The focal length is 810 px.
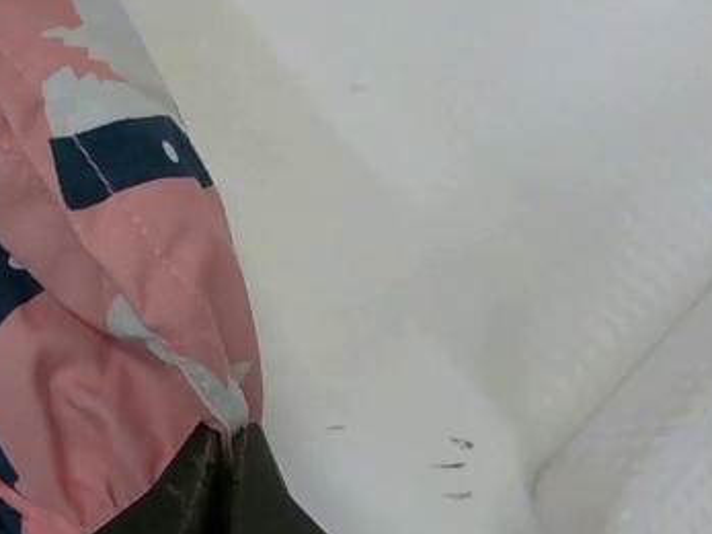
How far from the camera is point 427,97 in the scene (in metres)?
0.351

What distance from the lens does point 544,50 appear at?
0.375m

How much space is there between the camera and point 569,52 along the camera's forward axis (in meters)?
0.380

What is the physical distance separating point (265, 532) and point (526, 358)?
0.287 m

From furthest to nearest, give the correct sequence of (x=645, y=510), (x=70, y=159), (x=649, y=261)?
(x=649, y=261), (x=645, y=510), (x=70, y=159)

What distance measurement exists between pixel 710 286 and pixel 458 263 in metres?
0.131

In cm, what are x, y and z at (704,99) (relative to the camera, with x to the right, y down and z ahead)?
(16.4, -7.8, 40.9)

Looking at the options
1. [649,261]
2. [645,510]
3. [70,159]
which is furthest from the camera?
[649,261]

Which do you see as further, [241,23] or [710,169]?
[710,169]

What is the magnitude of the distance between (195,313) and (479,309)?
0.217 meters

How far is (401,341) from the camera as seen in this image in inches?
13.41

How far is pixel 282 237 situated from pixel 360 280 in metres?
0.037

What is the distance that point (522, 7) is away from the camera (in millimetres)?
371

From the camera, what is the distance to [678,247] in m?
0.399

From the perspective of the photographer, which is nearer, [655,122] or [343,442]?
[343,442]

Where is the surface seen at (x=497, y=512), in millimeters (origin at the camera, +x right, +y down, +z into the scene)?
(62, 108, 355)

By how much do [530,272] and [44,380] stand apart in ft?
0.808

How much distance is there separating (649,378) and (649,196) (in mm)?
90

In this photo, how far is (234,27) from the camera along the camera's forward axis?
1.048ft

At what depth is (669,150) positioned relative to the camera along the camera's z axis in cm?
40.0

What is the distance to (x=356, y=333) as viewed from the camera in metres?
0.333

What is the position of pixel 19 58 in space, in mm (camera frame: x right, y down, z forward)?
(-73, -45, 171)

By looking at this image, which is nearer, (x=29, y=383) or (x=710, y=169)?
(x=29, y=383)
